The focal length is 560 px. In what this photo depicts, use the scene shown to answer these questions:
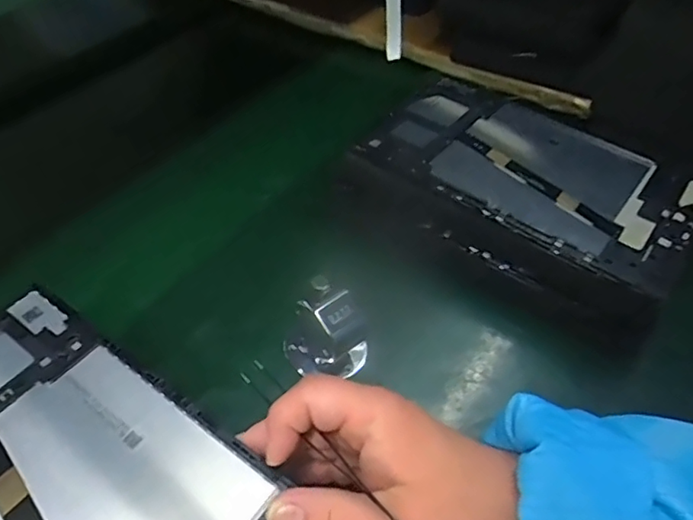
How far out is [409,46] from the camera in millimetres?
603

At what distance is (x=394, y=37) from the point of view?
42.0 centimetres

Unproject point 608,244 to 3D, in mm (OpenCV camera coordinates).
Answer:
(173, -10, 387)

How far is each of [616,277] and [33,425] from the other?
0.351 metres

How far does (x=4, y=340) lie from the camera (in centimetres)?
30.2

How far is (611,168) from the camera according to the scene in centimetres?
47.2

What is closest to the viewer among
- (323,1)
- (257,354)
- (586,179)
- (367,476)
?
(367,476)

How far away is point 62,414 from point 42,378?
25 millimetres

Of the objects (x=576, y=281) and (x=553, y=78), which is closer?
(x=576, y=281)

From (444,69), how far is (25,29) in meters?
0.601

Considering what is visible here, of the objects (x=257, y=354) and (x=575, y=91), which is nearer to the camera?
(x=257, y=354)

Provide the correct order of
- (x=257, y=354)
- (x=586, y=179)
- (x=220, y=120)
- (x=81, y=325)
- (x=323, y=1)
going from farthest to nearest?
(x=220, y=120) > (x=323, y=1) > (x=586, y=179) > (x=257, y=354) > (x=81, y=325)

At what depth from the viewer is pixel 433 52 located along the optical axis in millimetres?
593

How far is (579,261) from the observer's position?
1.247 ft

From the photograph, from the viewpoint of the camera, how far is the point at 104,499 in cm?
25.7

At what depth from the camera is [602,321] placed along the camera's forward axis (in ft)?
1.290

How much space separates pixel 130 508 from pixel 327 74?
1.883ft

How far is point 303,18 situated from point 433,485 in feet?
1.882

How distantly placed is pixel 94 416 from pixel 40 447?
28mm

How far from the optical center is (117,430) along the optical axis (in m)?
0.276

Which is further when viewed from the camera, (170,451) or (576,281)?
(576,281)

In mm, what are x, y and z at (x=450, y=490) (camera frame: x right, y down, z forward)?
(44, 98, 244)

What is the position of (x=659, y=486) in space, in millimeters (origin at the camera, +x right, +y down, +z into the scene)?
(133, 97, 251)
